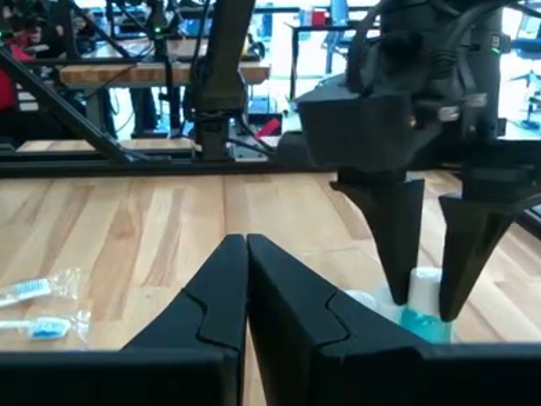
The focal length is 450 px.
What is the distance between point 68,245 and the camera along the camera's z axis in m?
0.482

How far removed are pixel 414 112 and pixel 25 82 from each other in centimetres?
58.4

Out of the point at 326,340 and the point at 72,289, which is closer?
the point at 326,340

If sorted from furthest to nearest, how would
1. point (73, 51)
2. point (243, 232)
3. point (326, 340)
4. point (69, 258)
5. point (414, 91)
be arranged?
point (73, 51) → point (243, 232) → point (69, 258) → point (414, 91) → point (326, 340)

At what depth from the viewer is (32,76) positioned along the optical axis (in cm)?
59.0

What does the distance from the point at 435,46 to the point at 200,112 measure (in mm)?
476

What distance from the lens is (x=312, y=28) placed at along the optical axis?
163.00 inches

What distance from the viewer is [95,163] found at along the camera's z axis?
656mm

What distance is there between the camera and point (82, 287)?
416 millimetres

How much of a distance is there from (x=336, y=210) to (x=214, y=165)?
0.646ft

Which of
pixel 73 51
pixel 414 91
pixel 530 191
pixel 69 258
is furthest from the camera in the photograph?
pixel 73 51

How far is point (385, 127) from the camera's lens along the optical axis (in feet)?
0.598

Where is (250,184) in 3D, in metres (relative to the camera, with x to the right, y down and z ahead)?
(-0.031, -0.027, 0.650)

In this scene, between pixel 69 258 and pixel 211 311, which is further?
pixel 69 258

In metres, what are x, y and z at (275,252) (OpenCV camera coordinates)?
(0.001, 0.010, 0.095)

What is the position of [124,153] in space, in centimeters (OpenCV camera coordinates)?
(-22.0, -7.4, 65.5)

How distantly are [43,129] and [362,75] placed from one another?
1683mm

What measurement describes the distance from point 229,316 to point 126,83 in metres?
1.626

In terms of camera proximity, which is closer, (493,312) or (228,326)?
(228,326)

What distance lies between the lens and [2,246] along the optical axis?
0.470 metres

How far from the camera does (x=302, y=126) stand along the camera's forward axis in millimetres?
209

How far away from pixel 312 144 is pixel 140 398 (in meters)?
0.182

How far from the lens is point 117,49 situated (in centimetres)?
167.3
